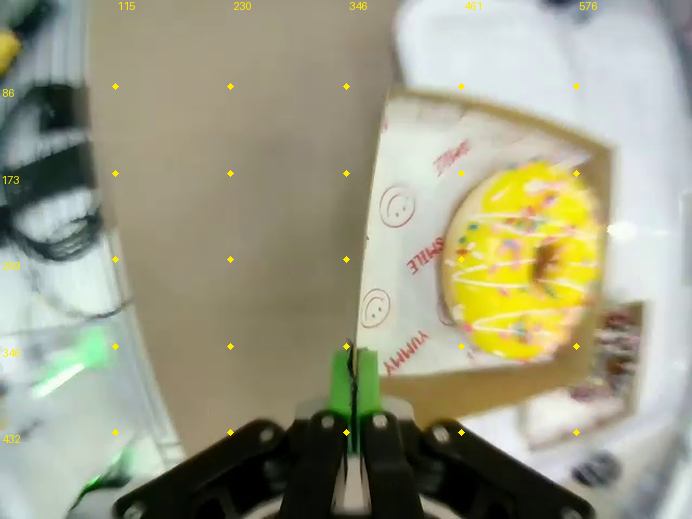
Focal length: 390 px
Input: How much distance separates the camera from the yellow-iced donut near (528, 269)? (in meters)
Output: Roughly 0.175m.
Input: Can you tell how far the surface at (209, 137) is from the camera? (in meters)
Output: Roughly 0.271m.
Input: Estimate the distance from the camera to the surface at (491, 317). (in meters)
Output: Roughly 0.179m.
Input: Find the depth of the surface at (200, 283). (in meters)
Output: Roughly 0.293m.
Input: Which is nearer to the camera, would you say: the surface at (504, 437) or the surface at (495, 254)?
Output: The surface at (495, 254).
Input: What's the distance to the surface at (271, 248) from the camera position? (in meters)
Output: Roughly 0.292m.
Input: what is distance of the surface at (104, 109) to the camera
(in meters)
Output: Roughly 0.258m.
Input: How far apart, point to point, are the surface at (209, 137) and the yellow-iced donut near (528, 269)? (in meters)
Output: Roughly 0.235m.
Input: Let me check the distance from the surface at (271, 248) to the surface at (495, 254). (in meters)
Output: Roughly 0.173m.
